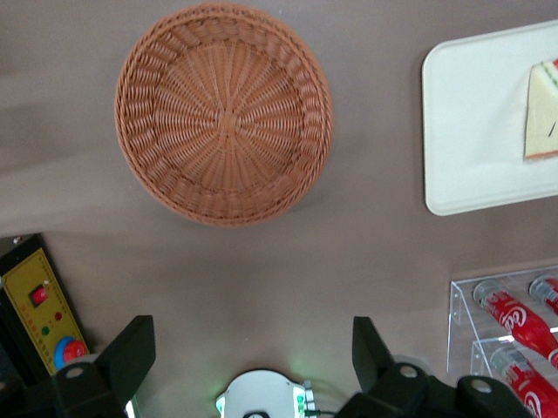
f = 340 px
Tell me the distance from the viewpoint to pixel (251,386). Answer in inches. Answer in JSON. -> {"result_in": 25.6}
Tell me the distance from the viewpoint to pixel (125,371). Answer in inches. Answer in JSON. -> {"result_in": 4.7}
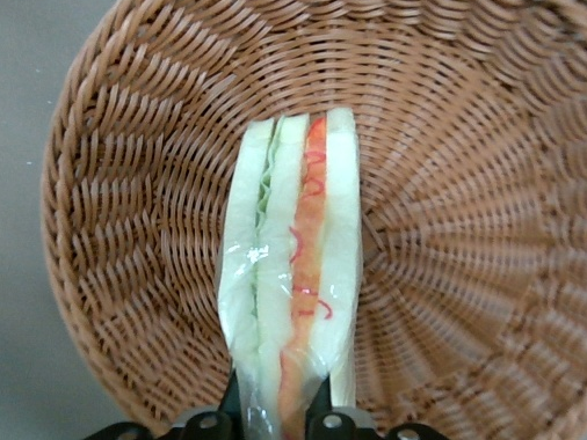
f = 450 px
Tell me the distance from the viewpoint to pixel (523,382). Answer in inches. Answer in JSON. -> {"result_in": 9.0}
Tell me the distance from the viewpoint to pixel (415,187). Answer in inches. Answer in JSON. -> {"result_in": 9.2}
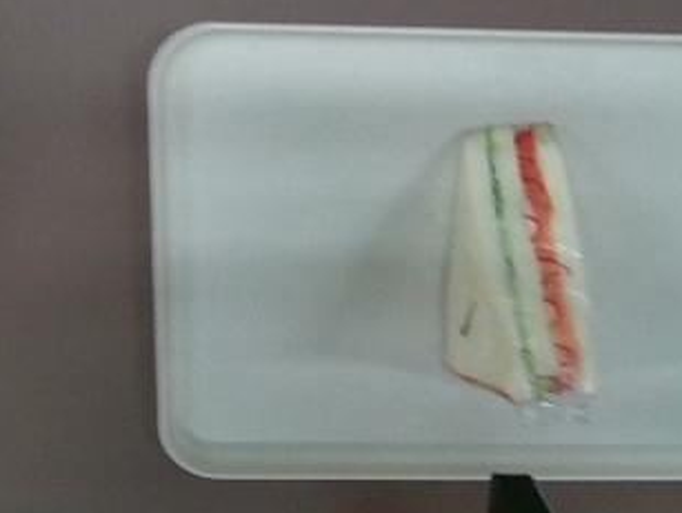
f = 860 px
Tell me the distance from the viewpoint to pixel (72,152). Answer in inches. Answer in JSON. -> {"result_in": 17.9}
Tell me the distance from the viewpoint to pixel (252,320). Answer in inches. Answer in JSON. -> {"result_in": 19.4}
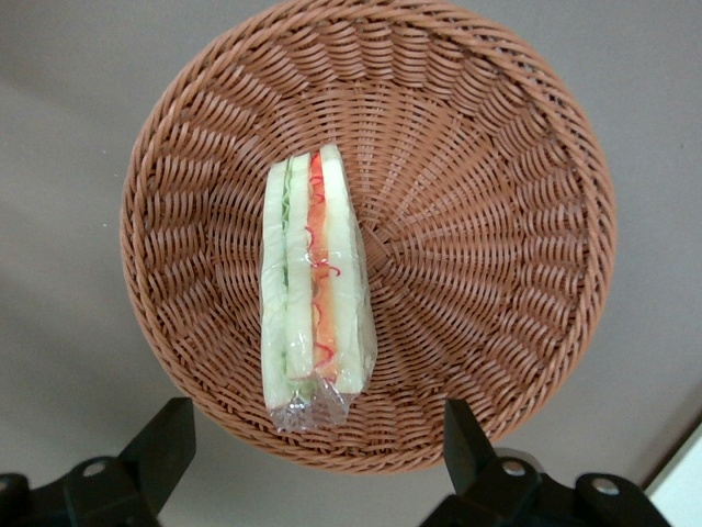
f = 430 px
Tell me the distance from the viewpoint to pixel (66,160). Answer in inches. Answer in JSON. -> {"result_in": 11.9}
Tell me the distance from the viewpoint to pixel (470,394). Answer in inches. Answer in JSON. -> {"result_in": 11.5}
